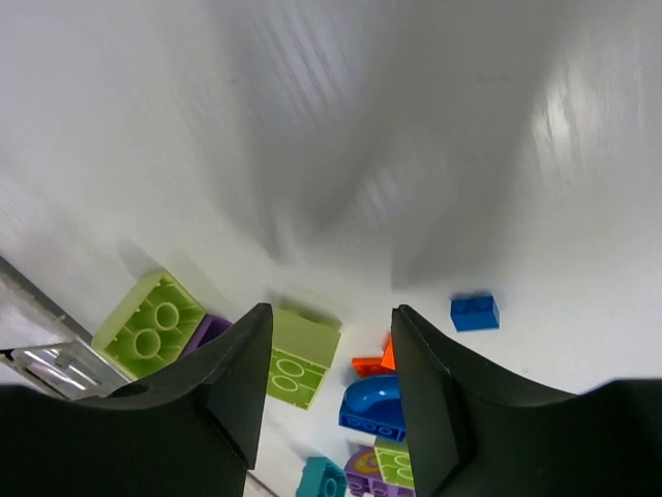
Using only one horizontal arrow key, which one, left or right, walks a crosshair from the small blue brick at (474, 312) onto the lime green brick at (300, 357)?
left
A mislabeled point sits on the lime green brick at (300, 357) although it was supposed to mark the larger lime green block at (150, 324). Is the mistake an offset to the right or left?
right
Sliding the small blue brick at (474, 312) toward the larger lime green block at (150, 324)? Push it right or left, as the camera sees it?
left
